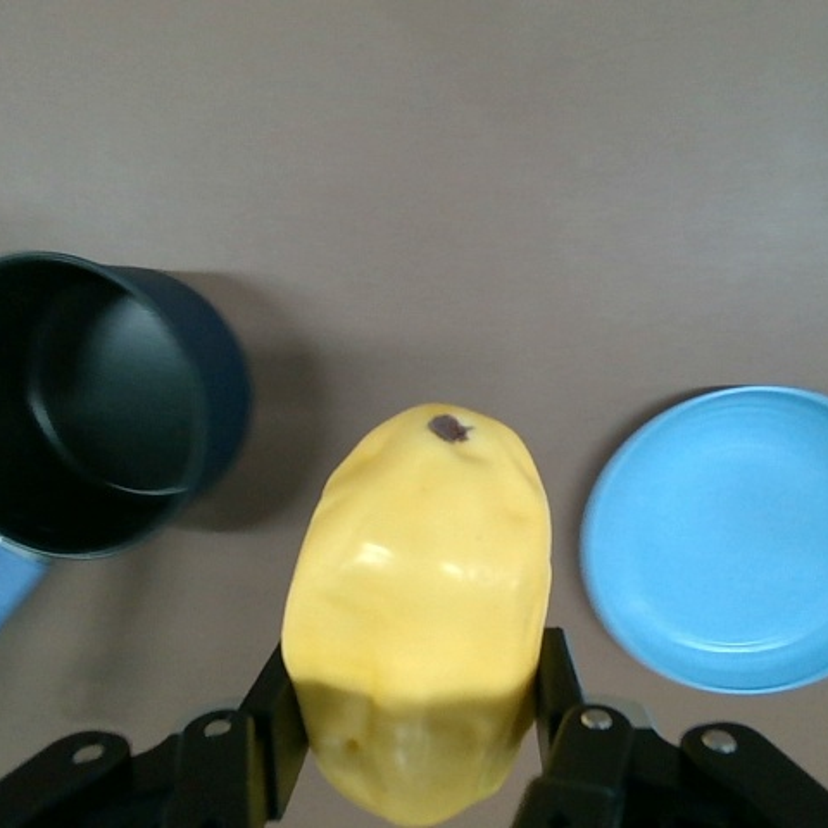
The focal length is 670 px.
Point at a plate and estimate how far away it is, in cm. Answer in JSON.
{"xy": [758, 521], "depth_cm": 42.0}
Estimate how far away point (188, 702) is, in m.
0.49
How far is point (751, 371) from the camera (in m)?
0.41
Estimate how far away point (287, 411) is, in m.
0.44
